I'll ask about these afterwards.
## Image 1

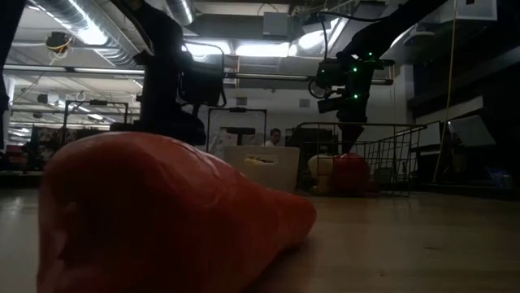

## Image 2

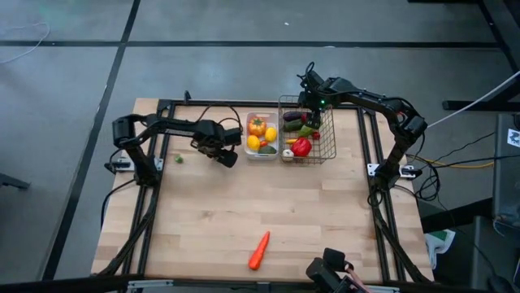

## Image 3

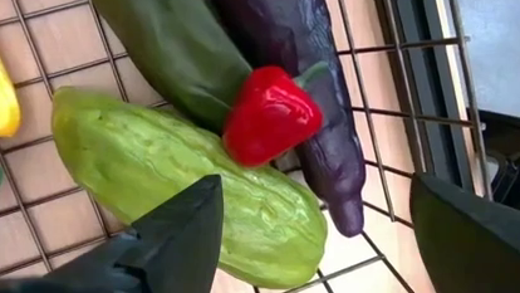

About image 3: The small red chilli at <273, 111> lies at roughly 14.1 cm from the camera.
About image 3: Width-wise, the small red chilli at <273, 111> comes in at 3.6 cm.
